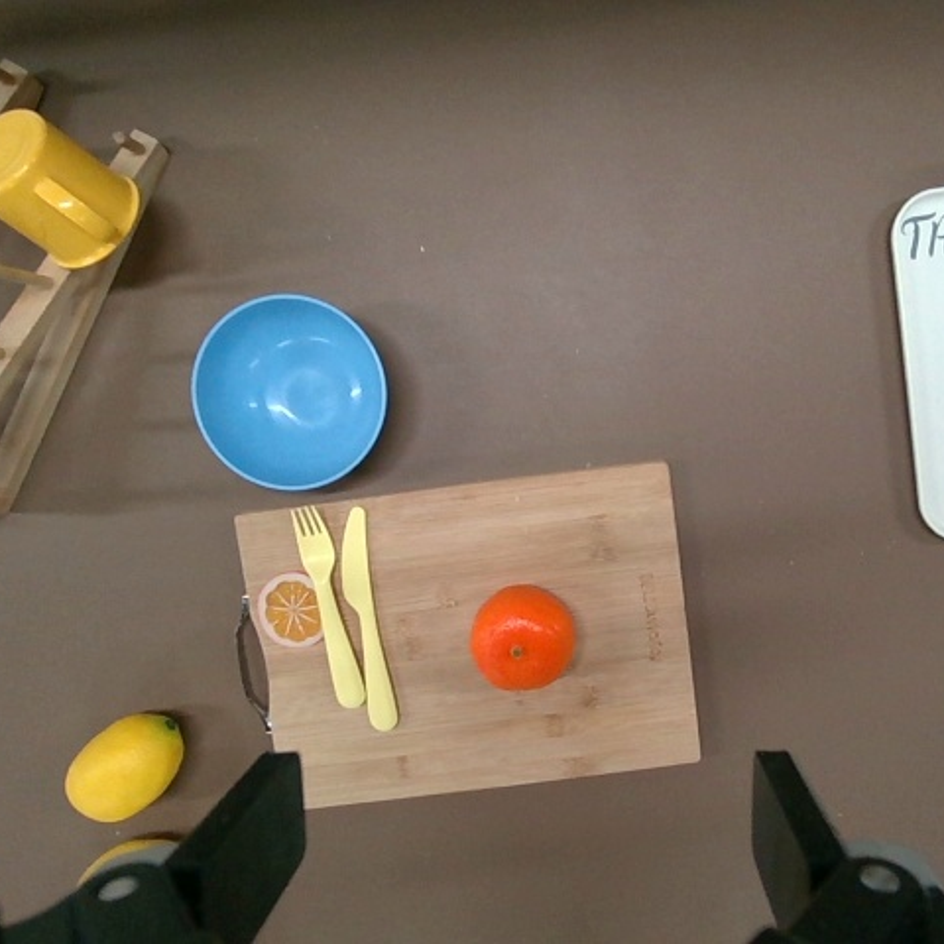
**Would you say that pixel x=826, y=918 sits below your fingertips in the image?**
Yep.

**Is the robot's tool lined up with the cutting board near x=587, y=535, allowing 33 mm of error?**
yep

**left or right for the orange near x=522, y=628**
Should be left.

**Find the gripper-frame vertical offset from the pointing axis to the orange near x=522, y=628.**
The gripper should go 71 mm down.

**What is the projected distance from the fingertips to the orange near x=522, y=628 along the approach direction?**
The orange near x=522, y=628: 355 mm.

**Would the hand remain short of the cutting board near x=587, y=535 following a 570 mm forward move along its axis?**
nope

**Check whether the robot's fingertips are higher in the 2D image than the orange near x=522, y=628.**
Nope.

